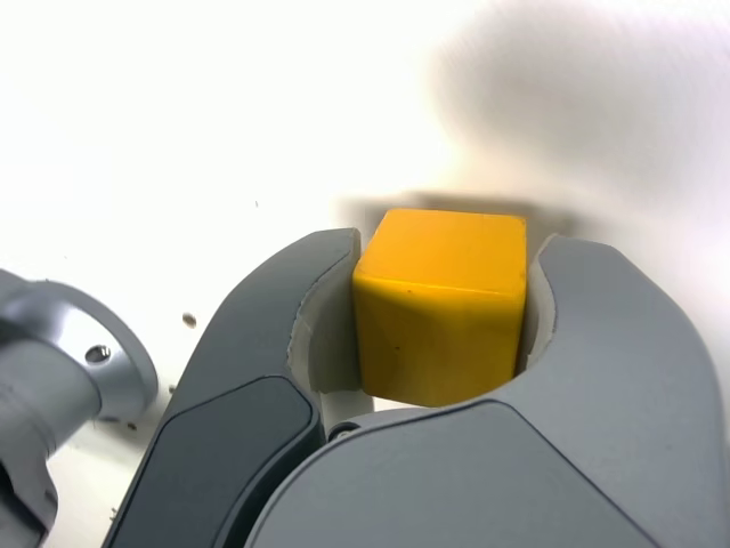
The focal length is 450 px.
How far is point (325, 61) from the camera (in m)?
0.149
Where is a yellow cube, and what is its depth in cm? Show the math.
Position in the image: (441, 303)
Edges: (352, 305), (523, 312)
Size in pixels = √((523 - 352)² + (312 - 305)²) = 171 px
Physical size ≈ 3.9 cm
Depth = focal length · physical size / size in pixels = 450 · 3.9 / 171 = 10.3 cm
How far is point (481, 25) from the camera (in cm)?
13.0
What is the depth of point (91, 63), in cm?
17.6
